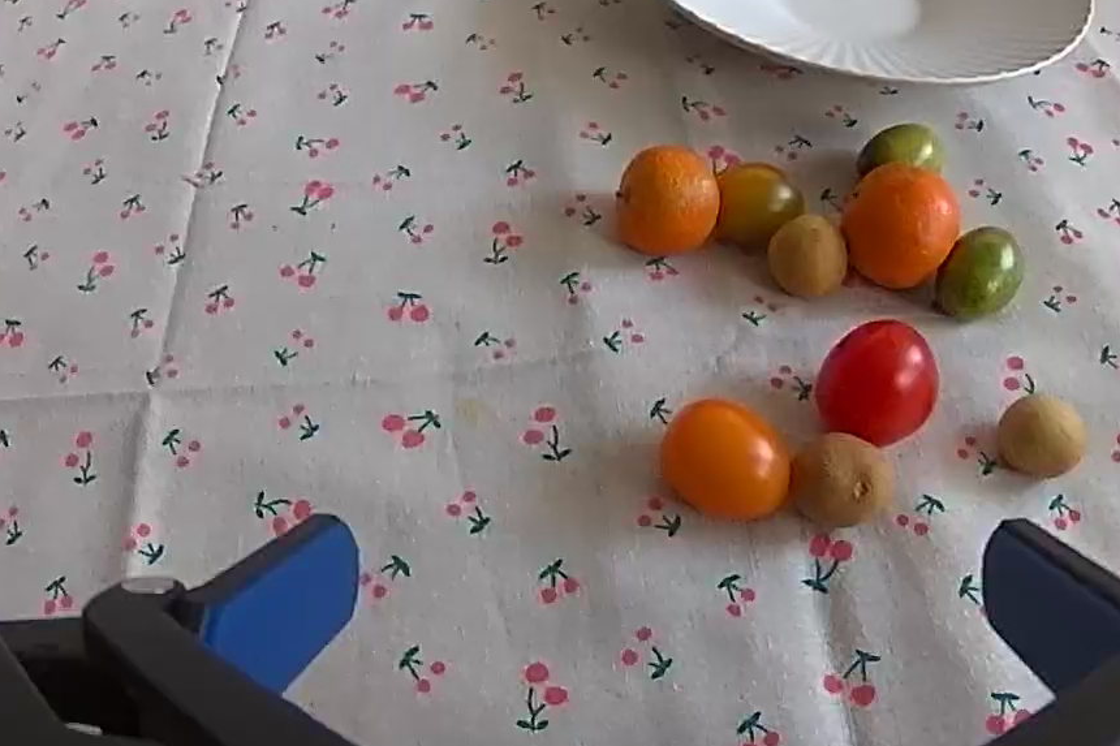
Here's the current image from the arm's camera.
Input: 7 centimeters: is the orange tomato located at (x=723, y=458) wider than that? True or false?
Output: false
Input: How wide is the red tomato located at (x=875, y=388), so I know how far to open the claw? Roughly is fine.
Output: 3 centimeters
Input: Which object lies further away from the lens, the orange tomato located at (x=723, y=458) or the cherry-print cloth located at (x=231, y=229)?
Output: the cherry-print cloth
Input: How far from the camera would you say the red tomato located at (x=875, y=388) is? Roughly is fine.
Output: 27 centimeters
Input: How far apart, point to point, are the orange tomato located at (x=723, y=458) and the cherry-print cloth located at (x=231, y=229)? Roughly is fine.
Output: 20 centimeters
